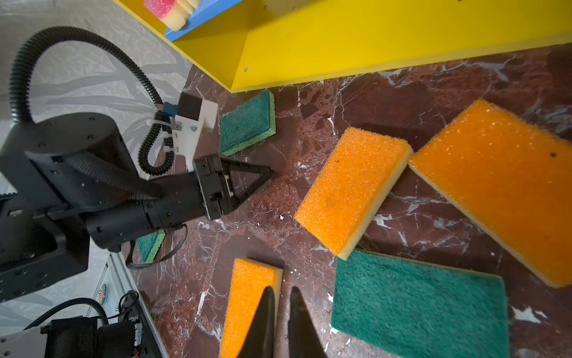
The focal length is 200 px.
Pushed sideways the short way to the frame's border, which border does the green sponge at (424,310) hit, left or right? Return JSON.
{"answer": "right"}
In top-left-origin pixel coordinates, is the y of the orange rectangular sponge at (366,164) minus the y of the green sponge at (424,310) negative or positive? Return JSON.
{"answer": "negative"}
